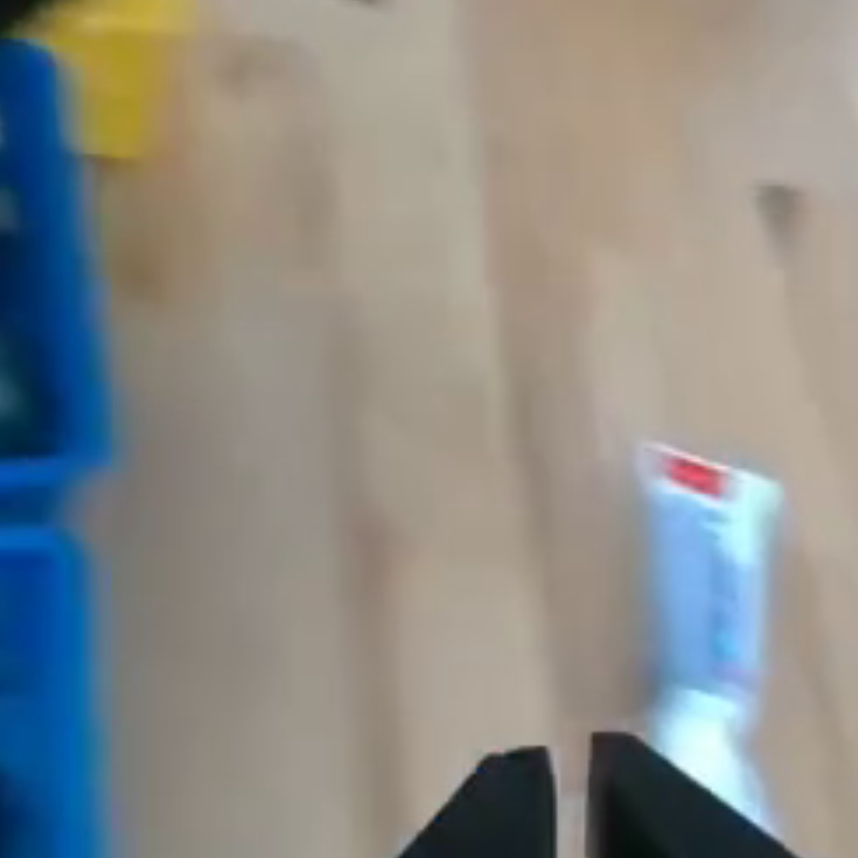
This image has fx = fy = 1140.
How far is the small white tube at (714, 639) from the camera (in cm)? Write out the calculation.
Physical size: about 2.8 cm
Edges: (653, 639), (761, 639)
Apparent size = 761 - 653 = 108 px
Distance from the camera = focal length * physical size / apparent size = 1140 * 2.8 / 108 = 29.6 cm
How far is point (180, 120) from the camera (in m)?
0.327
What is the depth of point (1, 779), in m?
0.225
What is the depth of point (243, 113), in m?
0.333
